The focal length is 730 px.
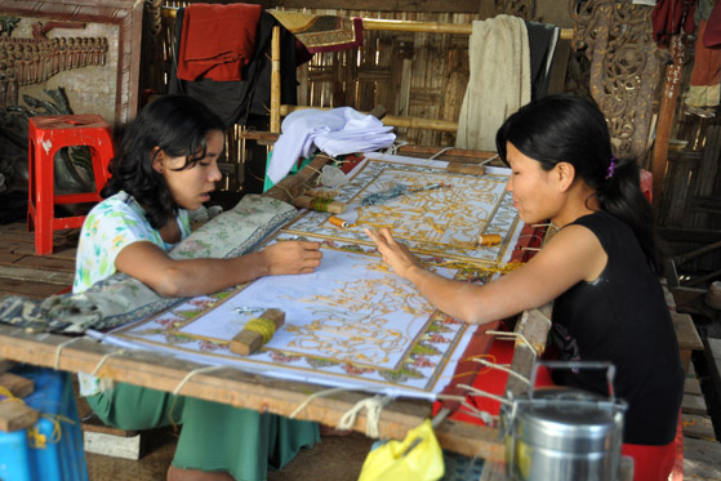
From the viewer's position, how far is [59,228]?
491 centimetres

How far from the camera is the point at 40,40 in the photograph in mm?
5780

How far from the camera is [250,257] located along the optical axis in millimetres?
2297

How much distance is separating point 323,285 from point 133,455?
39.9 inches

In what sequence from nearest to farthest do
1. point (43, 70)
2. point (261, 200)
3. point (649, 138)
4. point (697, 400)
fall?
point (261, 200) < point (697, 400) < point (649, 138) < point (43, 70)

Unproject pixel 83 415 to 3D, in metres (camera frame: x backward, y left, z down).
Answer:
(-2.98, 1.13, 0.72)

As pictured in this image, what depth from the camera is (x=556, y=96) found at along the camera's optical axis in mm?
2206

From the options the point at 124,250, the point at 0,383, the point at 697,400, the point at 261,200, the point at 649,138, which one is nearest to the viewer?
the point at 0,383

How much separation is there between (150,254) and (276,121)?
331 cm

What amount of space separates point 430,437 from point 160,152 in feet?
4.60

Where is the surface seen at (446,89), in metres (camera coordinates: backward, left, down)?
(-6.95, -0.82, -1.44)

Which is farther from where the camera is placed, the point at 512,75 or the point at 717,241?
the point at 717,241

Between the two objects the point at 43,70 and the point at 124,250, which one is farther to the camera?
the point at 43,70

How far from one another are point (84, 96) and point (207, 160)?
3915mm

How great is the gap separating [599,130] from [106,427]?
1989 millimetres

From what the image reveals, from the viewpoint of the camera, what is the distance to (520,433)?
1.33m

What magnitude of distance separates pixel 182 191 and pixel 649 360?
5.07 ft

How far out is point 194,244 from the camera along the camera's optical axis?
7.97 ft

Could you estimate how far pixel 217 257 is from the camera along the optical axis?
2.39 meters

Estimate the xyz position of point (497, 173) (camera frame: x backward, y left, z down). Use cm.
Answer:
(-374, -70, -34)

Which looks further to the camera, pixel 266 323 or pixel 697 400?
pixel 697 400

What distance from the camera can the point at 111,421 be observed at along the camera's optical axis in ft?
7.89

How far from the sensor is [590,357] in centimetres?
219
